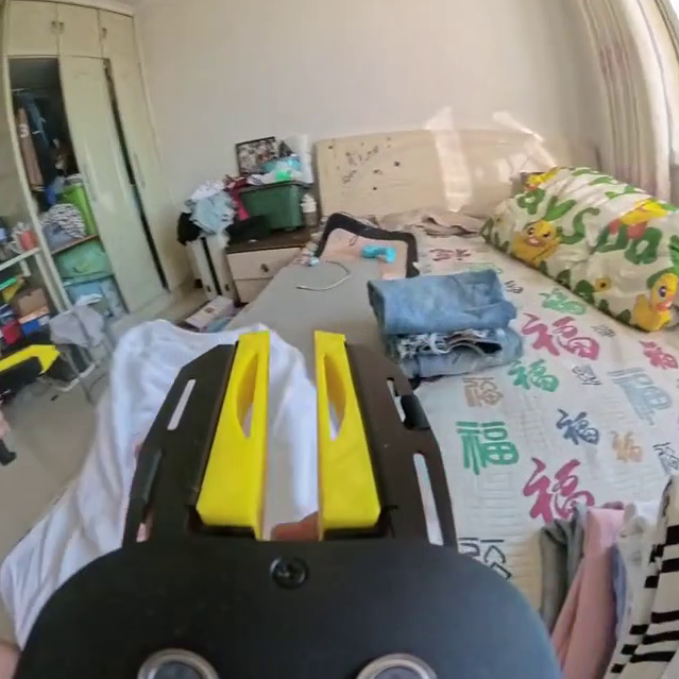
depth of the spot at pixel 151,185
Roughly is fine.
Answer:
223 cm
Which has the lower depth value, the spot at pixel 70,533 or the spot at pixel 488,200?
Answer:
The spot at pixel 70,533
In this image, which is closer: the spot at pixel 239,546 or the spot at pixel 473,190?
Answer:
The spot at pixel 239,546
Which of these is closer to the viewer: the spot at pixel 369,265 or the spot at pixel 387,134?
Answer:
The spot at pixel 369,265
